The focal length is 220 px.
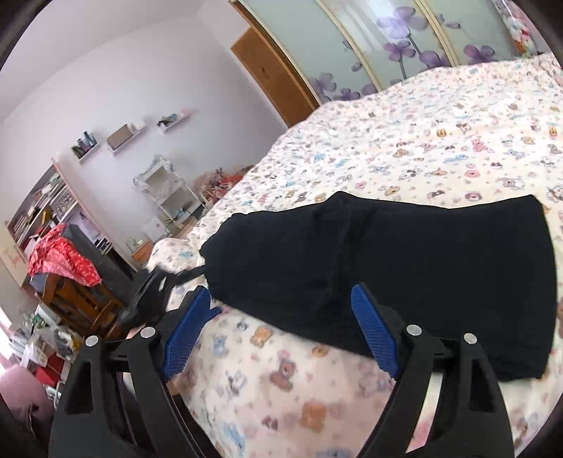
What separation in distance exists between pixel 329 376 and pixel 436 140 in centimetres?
48.0

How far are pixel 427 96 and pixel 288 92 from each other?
105.84 inches

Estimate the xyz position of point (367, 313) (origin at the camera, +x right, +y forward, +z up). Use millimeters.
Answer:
(41, 91, -40)

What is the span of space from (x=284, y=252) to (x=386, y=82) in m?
2.137

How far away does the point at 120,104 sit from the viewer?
5.563 ft

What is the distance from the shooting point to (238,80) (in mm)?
2808

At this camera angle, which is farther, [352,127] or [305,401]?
[352,127]

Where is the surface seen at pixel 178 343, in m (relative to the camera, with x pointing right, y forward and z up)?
(-0.041, 0.071, -0.046)

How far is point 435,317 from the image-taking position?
0.156m

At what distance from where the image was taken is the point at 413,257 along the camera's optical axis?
19.6cm

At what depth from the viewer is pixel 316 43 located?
1602 millimetres

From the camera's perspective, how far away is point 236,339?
0.285 metres

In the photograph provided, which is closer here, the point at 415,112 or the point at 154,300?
the point at 154,300

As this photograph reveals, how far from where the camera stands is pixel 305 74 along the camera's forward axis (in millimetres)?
1979

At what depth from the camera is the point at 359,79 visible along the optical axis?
170.6 centimetres

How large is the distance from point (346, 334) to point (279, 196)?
1.590 feet

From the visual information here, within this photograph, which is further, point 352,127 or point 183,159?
point 183,159

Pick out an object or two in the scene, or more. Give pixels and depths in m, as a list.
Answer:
- pants [404,268]: 0.198 m
- bed [440,141]: 0.345 m
